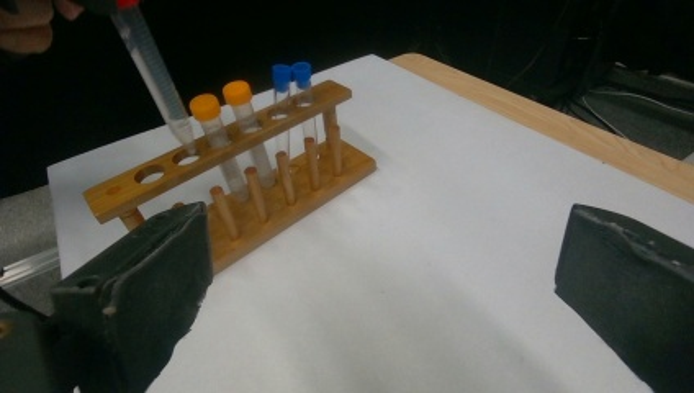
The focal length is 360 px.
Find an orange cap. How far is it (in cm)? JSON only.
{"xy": [205, 110], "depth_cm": 25.9}
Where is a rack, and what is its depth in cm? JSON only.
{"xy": [244, 223], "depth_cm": 32.4}
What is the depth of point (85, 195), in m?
0.25
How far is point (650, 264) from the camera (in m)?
0.06
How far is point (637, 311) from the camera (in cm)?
6.6
